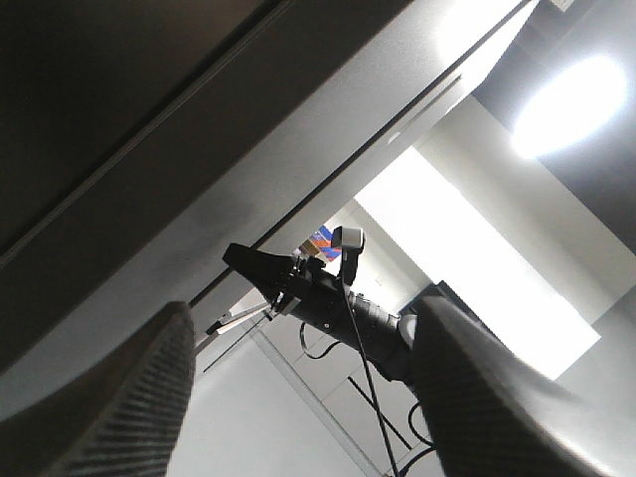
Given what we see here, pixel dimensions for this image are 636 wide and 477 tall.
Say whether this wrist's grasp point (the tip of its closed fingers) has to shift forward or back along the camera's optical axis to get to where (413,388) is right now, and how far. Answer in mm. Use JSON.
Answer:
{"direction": "forward", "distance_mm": 420}

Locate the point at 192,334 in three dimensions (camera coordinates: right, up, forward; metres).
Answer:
(-0.026, -0.027, 0.115)

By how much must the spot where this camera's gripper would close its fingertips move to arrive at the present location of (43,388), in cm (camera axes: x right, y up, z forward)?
(-24.6, -12.6, 34.2)

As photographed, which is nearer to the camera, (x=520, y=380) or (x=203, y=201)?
(x=520, y=380)

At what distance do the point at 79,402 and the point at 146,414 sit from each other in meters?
0.015

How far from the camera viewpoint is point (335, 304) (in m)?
0.530

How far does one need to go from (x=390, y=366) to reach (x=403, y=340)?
0.034 m

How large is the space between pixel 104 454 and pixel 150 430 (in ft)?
0.071

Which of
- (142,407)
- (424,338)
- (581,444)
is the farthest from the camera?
(424,338)

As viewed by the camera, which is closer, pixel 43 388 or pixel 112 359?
pixel 112 359

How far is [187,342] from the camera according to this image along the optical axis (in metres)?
0.108

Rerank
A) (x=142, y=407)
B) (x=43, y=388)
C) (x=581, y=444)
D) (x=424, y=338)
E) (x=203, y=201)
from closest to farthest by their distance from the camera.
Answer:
(x=581, y=444)
(x=142, y=407)
(x=424, y=338)
(x=203, y=201)
(x=43, y=388)

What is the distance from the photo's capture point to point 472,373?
87mm

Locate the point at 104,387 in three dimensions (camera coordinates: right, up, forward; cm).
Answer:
(-3.2, -2.6, 7.8)

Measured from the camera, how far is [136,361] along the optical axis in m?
0.086

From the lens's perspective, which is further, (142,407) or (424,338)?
(424,338)

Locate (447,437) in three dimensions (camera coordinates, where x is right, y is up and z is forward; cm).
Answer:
(2.9, -4.4, 10.0)

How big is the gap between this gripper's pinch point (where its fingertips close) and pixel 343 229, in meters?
0.441

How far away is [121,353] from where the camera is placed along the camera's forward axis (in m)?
0.087

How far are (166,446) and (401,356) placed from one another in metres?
0.469

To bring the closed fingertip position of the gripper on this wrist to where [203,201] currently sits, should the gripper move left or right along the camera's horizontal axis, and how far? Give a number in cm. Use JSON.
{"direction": "left", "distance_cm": 6.4}

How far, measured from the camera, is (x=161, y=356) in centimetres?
9.2

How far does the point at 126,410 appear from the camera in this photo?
2.97 inches

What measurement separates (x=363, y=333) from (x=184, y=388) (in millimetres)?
448

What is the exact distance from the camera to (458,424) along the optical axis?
0.309ft

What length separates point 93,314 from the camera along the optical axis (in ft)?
0.954
